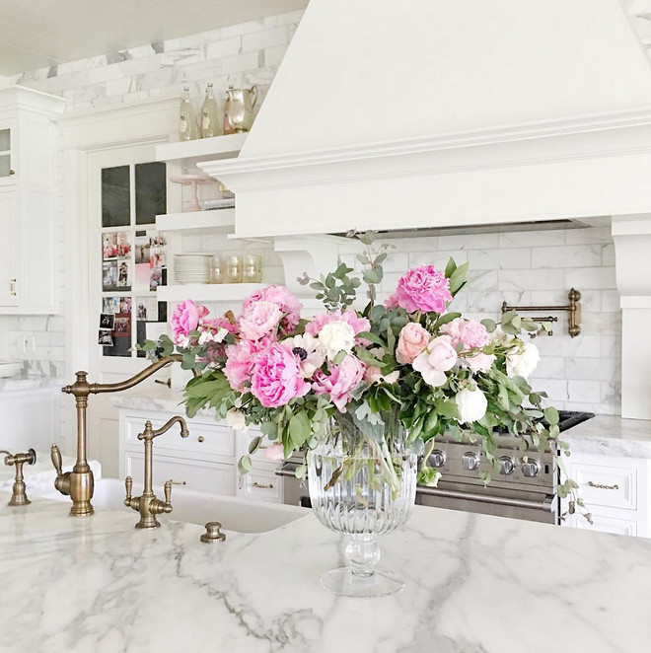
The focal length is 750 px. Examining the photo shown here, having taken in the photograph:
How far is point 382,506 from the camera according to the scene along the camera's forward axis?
115 centimetres

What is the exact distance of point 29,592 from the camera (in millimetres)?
1177

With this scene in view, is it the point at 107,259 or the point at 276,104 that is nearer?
the point at 276,104

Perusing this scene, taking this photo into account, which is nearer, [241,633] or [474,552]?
[241,633]

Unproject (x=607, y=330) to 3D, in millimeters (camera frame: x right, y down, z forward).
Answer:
(1190, 19, 3160)

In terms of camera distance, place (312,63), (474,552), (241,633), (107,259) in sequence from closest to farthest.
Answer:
(241,633) → (474,552) → (312,63) → (107,259)

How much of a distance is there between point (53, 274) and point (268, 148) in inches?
88.4

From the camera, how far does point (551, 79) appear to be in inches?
104

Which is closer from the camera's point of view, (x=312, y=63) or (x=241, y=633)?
(x=241, y=633)

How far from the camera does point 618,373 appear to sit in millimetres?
3141

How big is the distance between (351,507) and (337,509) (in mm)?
22

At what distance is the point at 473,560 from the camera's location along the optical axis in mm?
1307

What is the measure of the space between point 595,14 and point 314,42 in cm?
111

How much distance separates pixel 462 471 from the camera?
9.20 ft

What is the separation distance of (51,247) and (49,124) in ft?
2.53

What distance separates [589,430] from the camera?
2.69 metres

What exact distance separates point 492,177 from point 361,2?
0.92 metres

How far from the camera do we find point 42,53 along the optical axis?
459cm

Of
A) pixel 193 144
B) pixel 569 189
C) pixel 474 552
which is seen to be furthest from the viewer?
pixel 193 144

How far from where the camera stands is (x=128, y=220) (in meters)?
4.62

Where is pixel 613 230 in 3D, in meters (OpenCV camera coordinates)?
(1.02, -0.34, 2.66)

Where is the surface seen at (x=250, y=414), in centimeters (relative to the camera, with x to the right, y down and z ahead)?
(-11, 13, 112)

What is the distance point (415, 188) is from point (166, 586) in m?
2.04
